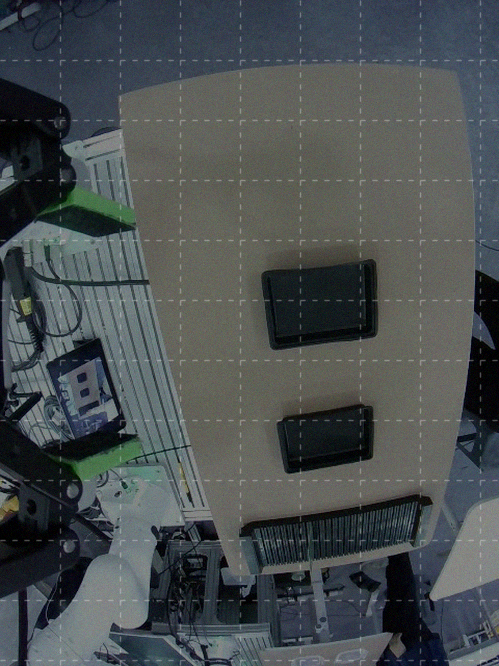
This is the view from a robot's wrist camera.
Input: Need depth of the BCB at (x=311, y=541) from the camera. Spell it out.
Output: eighty-four centimetres
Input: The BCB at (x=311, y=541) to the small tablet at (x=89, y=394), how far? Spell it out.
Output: sixty-six centimetres
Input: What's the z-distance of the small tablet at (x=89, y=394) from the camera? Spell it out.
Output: eighty-one centimetres
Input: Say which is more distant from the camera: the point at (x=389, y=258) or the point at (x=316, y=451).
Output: the point at (x=316, y=451)
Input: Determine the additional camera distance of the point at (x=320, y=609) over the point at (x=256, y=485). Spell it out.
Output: sixty-one centimetres
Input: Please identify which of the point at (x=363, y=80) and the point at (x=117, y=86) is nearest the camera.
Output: the point at (x=363, y=80)
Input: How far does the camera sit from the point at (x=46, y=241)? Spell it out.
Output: seventy centimetres
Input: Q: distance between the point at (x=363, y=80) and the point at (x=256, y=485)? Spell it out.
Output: eighty-three centimetres
